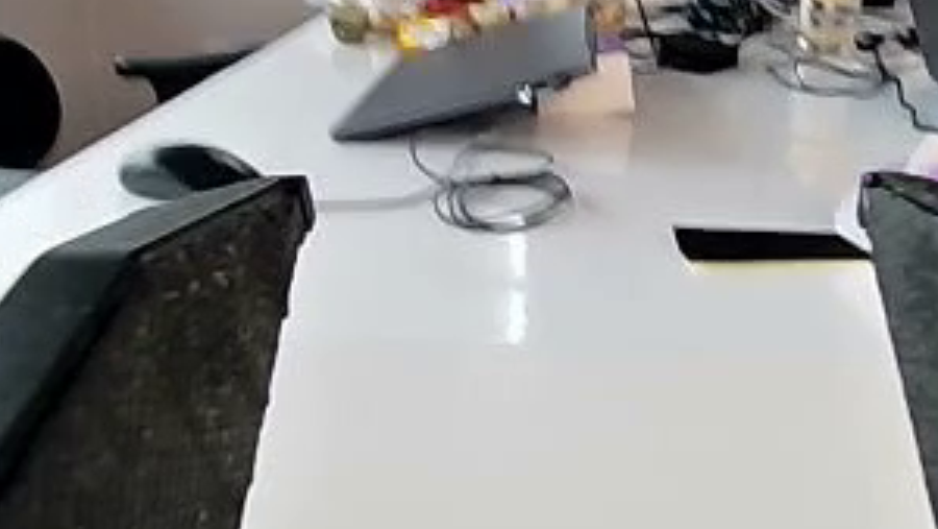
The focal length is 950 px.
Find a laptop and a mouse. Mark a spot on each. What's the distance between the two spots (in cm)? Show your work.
Laptop: pixel (545, 67), depth ≈ 81.3 cm
Mouse: pixel (170, 170), depth ≈ 65.7 cm
Offset in the image plane ≈ 27.0 cm
Depth offset = 81.3 - 65.7 = 15.6 cm
Straight-line distance = √(offset in the image plane² + depth offset²) = √(27.0² + 15.6²) = 31.2 cm
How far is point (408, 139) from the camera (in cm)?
81.1
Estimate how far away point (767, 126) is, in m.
0.88
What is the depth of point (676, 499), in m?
0.38
